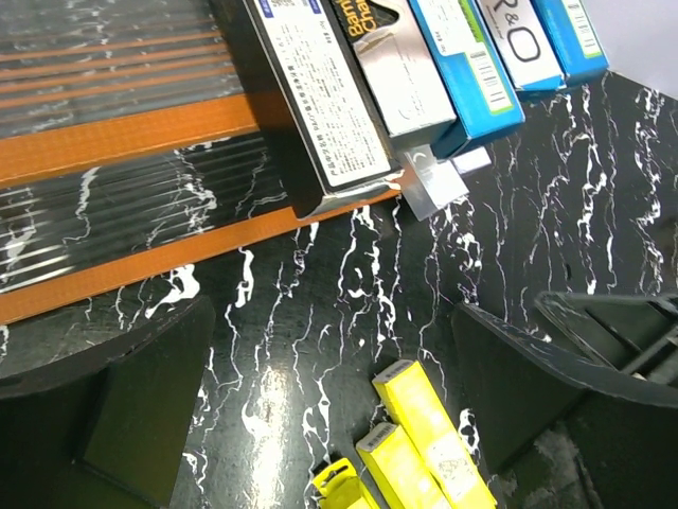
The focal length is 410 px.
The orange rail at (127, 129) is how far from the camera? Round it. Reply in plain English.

The depth of the orange rail at (127, 129) is 21cm.

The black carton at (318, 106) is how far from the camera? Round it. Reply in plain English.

The depth of the black carton at (318, 106) is 21cm.

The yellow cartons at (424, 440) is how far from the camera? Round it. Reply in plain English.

The depth of the yellow cartons at (424, 440) is 37cm.

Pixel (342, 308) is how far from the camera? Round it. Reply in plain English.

The depth of pixel (342, 308) is 40cm.

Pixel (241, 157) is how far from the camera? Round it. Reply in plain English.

The depth of pixel (241, 157) is 39cm.

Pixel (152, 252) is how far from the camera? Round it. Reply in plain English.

The depth of pixel (152, 252) is 33cm.

